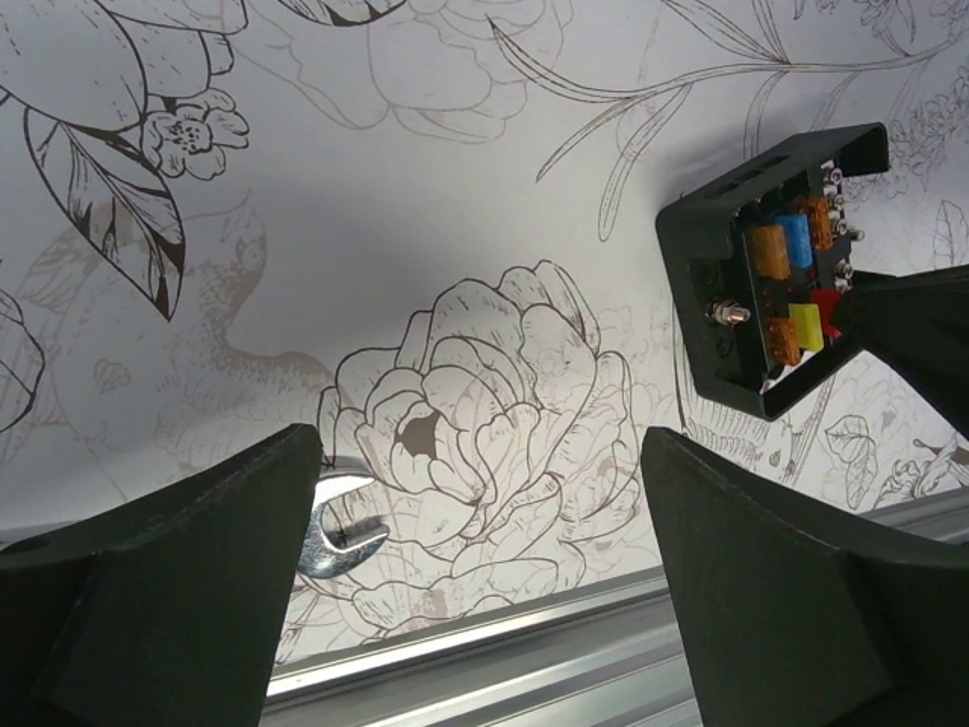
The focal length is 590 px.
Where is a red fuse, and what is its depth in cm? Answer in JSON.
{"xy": [825, 299], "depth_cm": 22.0}
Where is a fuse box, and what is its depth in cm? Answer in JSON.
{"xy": [754, 246], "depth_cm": 20.7}
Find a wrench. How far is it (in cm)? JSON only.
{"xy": [321, 559], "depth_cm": 17.8}
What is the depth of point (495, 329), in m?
0.196
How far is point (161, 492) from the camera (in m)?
0.098
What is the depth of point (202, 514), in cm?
9.0
